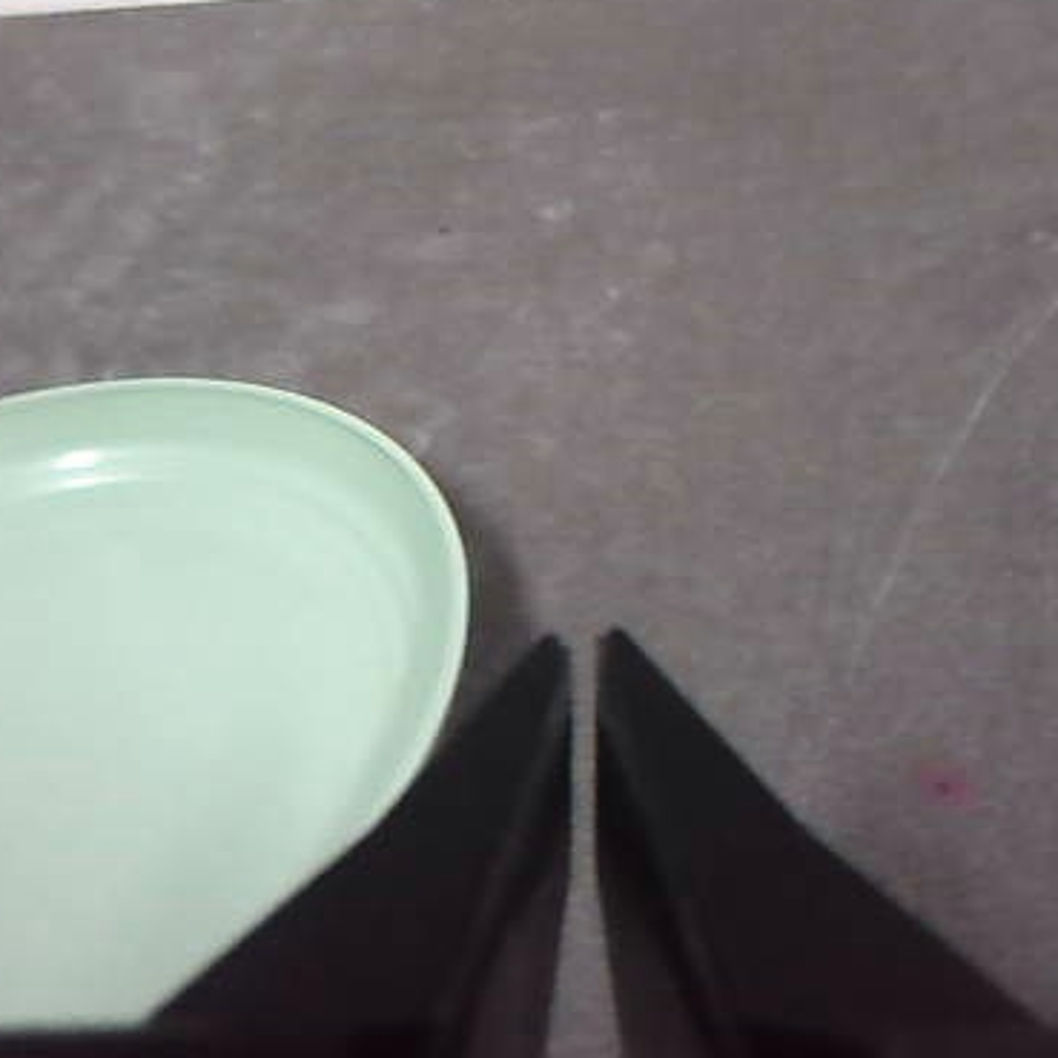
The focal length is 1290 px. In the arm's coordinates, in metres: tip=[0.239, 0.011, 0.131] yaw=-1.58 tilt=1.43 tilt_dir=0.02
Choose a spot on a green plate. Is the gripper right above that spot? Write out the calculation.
Green plate: pixel (12, 686)
Where the gripper would land: below the image
Gap right in the image ≈ -0.144 m
Gap up in the image ≈ 0.125 m
Image right, in the arm's axes = (cos(yaw), sin(yaw)) = (cos(-1.58), sin(-1.58)) = (-0.009, -1.000)
Image up, in the arm's axes = (-sin(yaw), cos(yaw)) = (1.000, -0.009)
Move = gap right * image right + gap up * image up = -0.144 * (-0.009, -1.000) + 0.125 * (1.000, -0.009) = (0.126, 0.143) m
New position = tip + move = (0.239, 0.011) + (0.126, 0.143) = (0.365, 0.154) m
Distance to move = sqrt(0.126^2 + 0.143^2) = 0.191 m
Lined up (within 0.02 m)? 0.191 >= 0.02, so no
